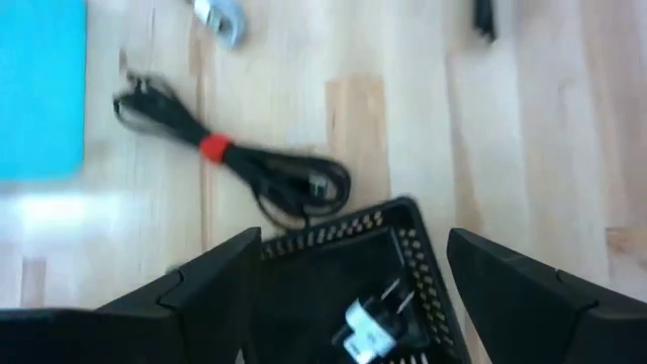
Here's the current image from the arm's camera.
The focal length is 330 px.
Pointing the TCP at the small plug at (366, 323) means moving it in the image down.
Moving straight along its axis, the tool tip reaches the level of the small plug at (366, 323) after 6.7 cm.
In image space, the end effector points at the black bin at (349, 288) after moving down.
Lining my fingers up with the small plug at (366, 323) takes a sideways move of 1.5 cm to the right.
